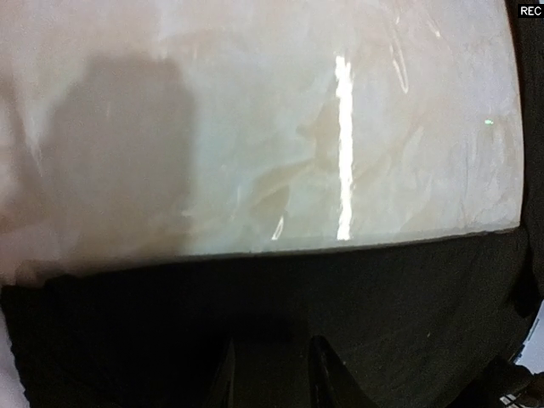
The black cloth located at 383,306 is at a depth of 12 centimeters.
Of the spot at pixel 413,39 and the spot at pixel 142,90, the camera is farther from the spot at pixel 413,39.
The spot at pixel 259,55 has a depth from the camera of 8 centimeters.
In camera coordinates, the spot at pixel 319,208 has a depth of 10 centimeters.
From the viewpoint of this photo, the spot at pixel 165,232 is 8 centimeters away.
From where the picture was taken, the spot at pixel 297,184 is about 9 centimeters away.
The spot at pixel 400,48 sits 10 centimeters from the camera.
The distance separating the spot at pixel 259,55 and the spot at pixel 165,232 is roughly 6 centimeters.
